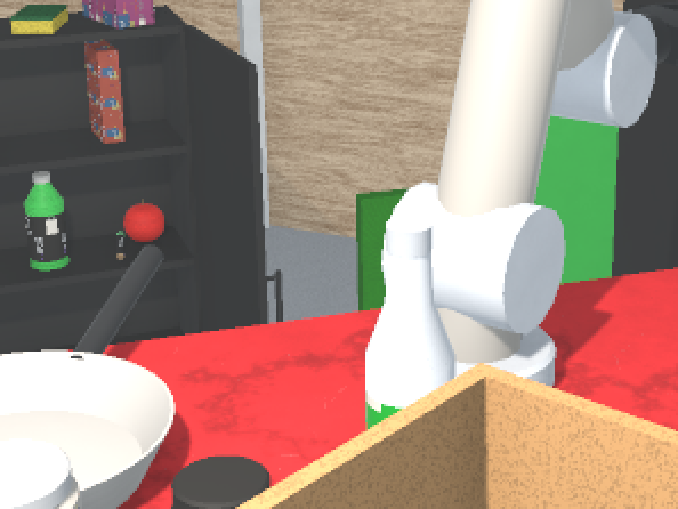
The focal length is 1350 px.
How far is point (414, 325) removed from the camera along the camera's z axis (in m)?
0.87

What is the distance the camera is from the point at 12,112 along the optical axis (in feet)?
8.03

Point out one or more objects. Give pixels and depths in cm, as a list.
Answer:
- pan [23,405]: 113.0 cm

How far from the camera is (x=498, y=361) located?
1.12m

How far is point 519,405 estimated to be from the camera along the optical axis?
0.68m

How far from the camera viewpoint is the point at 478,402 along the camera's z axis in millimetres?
693

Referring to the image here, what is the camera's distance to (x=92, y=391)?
3.688ft
